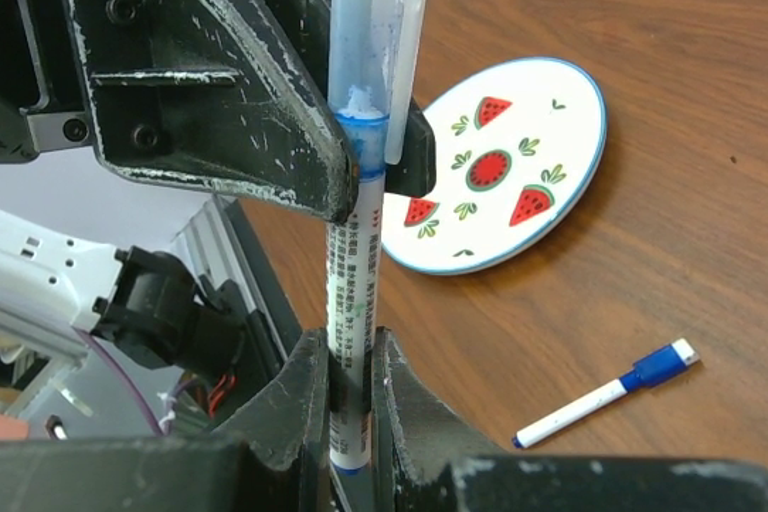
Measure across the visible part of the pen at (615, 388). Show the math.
Real span ≈ 11.0 cm
Edges: (513, 440), (694, 349)
Apparent span = √((694 - 513)² + (440 - 349)²) = 203 px
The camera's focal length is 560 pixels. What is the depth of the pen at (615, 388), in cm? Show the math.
Depth = focal length · real span / apparent span = 560 · 11.0 / 203 = 30.3 cm
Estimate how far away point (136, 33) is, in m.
0.133
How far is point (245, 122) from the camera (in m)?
0.112
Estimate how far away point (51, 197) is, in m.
0.697
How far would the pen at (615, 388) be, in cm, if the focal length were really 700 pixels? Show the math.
Depth = focal length · real span / apparent span = 700 · 11.0 / 203 = 37.9 cm
